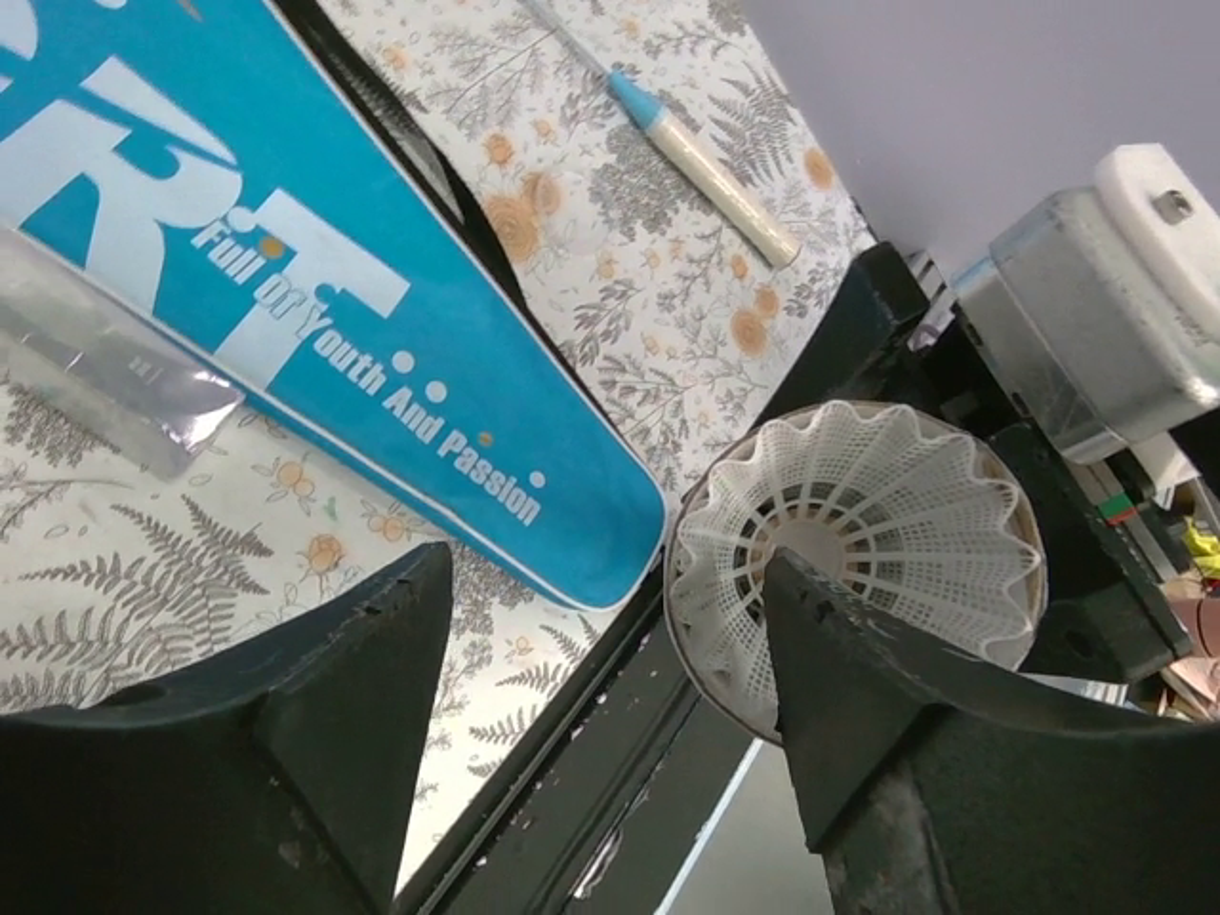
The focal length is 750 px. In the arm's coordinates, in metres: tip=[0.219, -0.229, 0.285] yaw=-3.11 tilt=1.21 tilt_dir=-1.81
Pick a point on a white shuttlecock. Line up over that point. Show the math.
White shuttlecock: at (887, 496)
Spot straight below the gripper: (286, 613)
Offset right in the image: about 0.040 m
Offset up in the image: about 0.012 m
Image right, in the arm's axes = (cos(yaw), sin(yaw)) = (cos(-3.11), sin(-3.11)) = (-1.000, -0.032)
Image up, in the arm's axes = (-sin(yaw), cos(yaw)) = (0.032, -1.000)
Move = offset right * image right + offset up * image up = 0.040 * (-1.000, -0.032) + 0.012 * (0.032, -1.000) = (-0.040, -0.013) m
Target = tip + move = (0.219, -0.229) + (-0.040, -0.013) = (0.179, -0.242) m
Distance to move = sqrt((-0.040)^2 + (-0.013)^2) = 0.042 m
Lined up already (within 0.02 m)? 0.042 >= 0.02, so no
